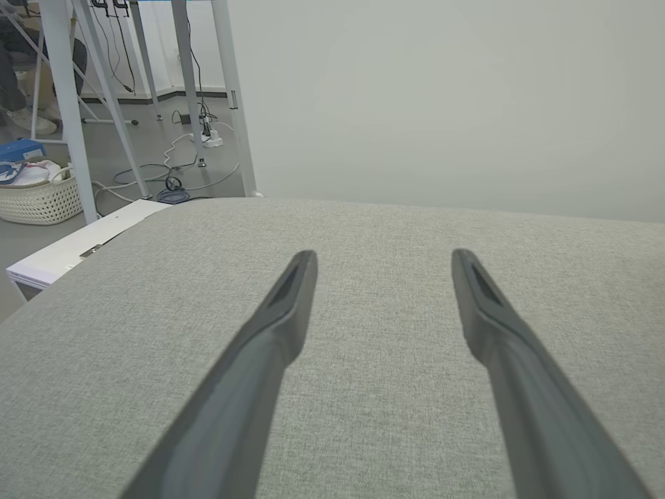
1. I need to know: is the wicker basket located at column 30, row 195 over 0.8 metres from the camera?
Yes
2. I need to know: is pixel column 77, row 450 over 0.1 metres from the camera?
Yes
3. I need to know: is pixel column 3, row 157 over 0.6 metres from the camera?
Yes
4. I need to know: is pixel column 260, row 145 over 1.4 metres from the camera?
No
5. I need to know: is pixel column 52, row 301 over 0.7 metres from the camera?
No
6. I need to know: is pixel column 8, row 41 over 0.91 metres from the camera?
Yes
